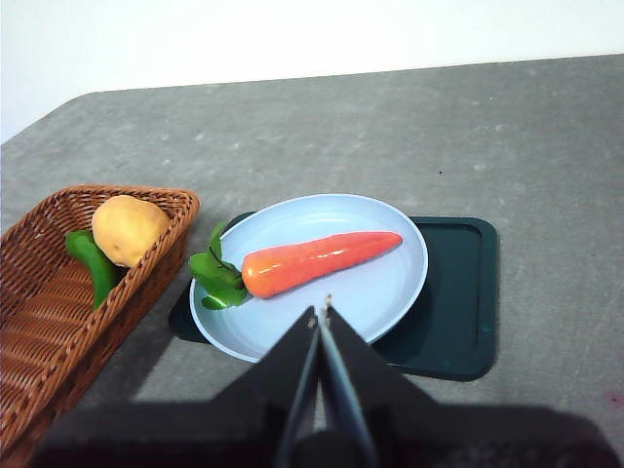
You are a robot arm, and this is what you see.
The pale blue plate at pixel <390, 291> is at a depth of 356 mm.
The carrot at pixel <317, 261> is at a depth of 367 mm.
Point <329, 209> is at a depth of 433 mm.
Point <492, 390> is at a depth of 290 mm.
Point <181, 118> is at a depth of 745 mm.
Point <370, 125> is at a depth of 595 mm.
